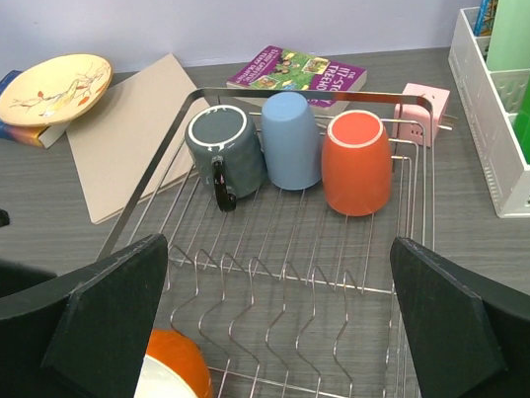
Would it be wrong to deny that the orange cup at [356, 149] is to the left of the grey mug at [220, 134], from the camera's perspective?
No
If a laser dot intended for the grey mug fell on the orange cup at [356, 149], would the dot be off to the right or left of where it should be?
Right
